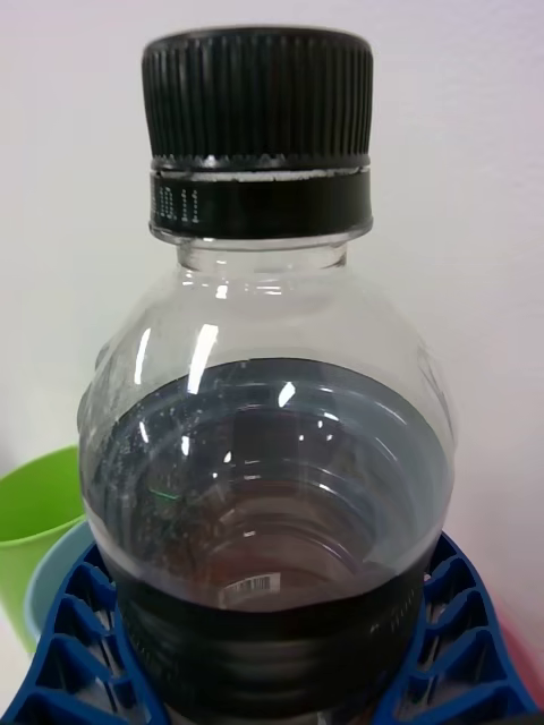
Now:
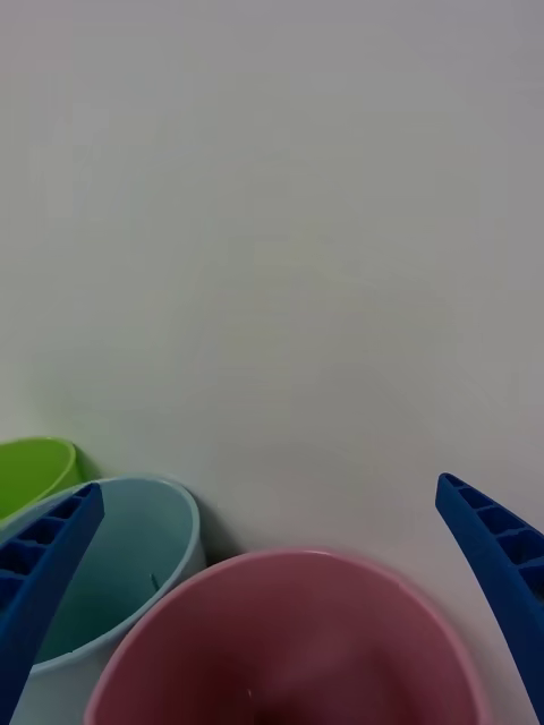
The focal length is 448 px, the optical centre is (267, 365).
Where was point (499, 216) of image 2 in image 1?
out of view
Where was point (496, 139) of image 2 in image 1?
out of view
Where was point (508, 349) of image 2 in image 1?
out of view
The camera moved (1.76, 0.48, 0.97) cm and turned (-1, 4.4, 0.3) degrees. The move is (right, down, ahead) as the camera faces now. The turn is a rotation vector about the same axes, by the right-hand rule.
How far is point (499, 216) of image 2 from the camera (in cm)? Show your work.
In image 1: out of view, so can't triangulate
Estimated depth ≈ 15.5 cm
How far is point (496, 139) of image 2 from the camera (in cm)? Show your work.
In image 1: out of view, so can't triangulate
Estimated depth ≈ 14.7 cm
